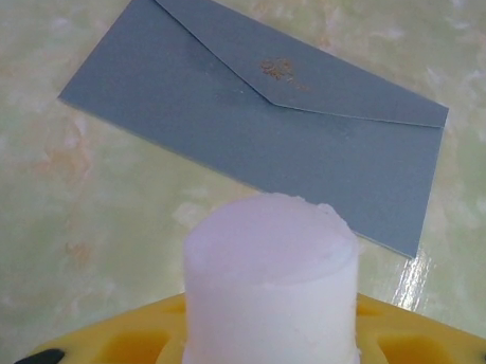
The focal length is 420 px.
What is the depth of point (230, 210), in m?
0.060
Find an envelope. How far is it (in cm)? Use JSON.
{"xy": [209, 84], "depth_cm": 25.3}
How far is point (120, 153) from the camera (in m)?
0.226
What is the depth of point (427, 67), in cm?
29.9
